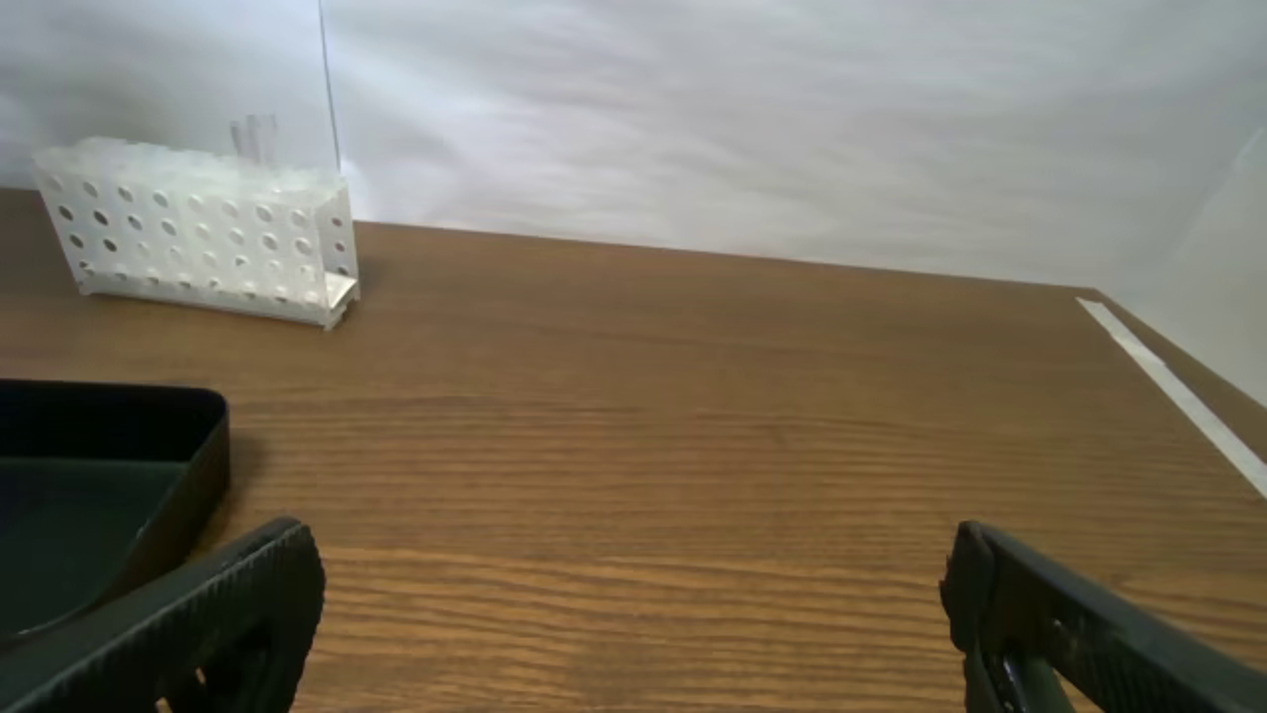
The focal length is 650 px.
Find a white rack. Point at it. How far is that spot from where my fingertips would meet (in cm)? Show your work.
Where the fingertips would meet: pixel (637, 555), depth ≈ 9.8 cm
White rack: pixel (200, 228), depth ≈ 41.1 cm
Ahead = object depth − fingertip depth = 41.1 − 9.8 = 31.3 cm
Right of the fingertips ≈ -27.8 cm
Down from the fingertips ≈ -11.5 cm
Straight-line distance = √(ahead² + right² + down²) = √(31.3² + (-27.8)² + (-11.5)²) = 43.4 cm
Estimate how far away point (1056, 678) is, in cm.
6.8
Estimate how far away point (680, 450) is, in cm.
37.9
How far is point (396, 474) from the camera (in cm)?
33.6
